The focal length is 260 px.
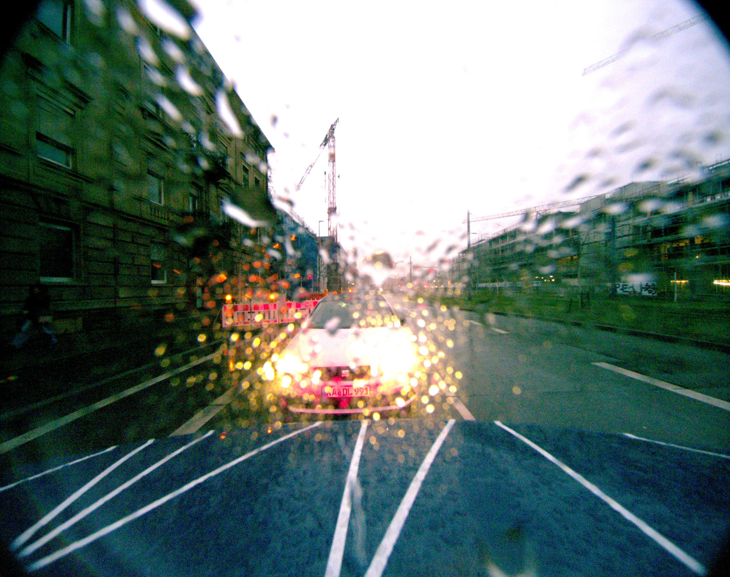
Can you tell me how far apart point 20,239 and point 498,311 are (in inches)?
726

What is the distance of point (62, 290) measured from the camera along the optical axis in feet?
26.0

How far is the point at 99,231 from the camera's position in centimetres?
898

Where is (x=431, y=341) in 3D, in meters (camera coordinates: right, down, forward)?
(1.93, 1.49, 7.58)

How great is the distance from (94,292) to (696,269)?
63566 mm

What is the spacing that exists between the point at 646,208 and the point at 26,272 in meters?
70.9

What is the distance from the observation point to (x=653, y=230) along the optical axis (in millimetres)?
44951

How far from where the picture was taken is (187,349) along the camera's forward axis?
24.7ft

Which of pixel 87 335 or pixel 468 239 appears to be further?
pixel 468 239

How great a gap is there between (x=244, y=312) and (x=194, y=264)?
23.4 ft

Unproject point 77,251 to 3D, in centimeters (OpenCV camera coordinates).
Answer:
(-951, -132, 845)

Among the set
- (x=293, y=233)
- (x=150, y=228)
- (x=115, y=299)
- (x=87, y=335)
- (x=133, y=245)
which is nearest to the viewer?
(x=87, y=335)

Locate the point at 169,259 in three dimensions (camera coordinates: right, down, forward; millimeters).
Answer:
(-9364, -1534, 12173)

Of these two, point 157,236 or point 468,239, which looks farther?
point 468,239

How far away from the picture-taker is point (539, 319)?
10705 mm

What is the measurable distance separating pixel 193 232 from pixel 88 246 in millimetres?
4279

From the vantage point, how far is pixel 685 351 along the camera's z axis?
5.79m

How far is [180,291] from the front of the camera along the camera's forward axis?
12.8 m

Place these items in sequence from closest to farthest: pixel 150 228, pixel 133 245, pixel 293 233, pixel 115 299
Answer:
pixel 115 299 < pixel 133 245 < pixel 150 228 < pixel 293 233

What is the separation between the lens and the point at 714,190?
3811 centimetres

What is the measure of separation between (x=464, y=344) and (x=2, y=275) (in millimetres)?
12307

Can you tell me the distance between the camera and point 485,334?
8306mm
